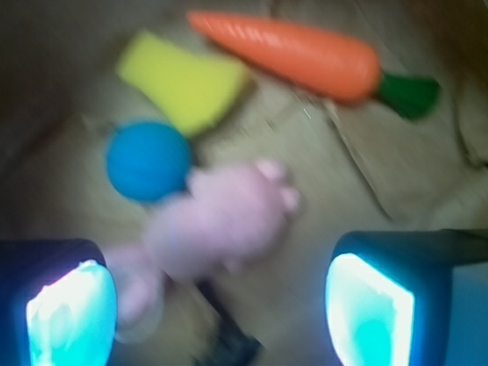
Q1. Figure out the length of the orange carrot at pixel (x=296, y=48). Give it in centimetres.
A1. 13.2 centimeters.

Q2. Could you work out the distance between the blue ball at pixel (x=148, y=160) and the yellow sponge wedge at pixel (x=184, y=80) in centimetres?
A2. 4.3 centimeters.

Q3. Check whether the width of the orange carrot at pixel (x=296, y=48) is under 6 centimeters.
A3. Yes.

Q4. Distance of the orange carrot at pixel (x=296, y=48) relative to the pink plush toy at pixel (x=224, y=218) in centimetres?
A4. 8.5 centimeters.

